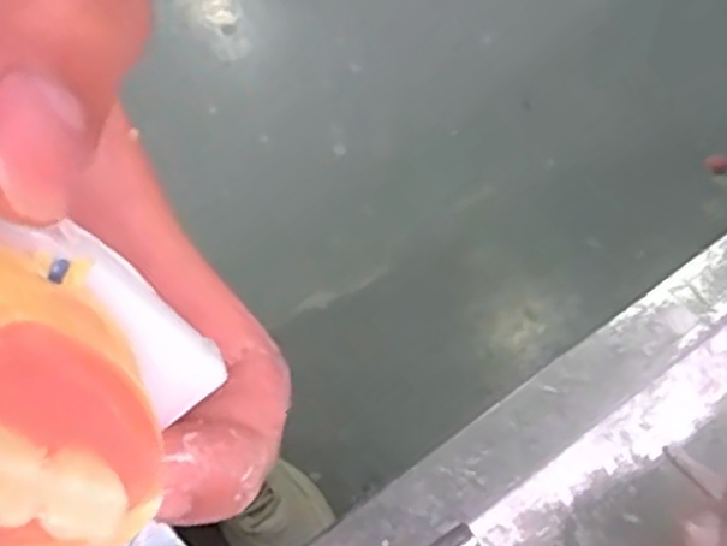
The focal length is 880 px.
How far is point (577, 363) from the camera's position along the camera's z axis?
22.6 cm

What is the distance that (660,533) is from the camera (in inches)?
8.04

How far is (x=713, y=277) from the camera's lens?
0.772 feet

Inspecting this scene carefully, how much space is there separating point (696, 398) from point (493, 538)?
6.4 cm

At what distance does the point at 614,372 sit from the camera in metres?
0.221

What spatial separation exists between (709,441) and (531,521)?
1.97 inches

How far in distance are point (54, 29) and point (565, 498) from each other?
16.0 centimetres

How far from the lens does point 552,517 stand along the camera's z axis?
0.683ft

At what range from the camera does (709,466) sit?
0.698 ft

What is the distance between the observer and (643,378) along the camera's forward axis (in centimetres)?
21.9

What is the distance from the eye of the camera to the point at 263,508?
3.059 ft

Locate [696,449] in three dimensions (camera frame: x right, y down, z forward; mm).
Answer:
(83, 44, 216)

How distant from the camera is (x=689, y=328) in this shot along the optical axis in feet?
0.739

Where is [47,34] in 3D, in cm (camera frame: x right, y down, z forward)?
(-3.4, -2.6, 9.8)

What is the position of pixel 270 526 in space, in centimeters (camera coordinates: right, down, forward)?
(-9.9, 27.0, 92.9)
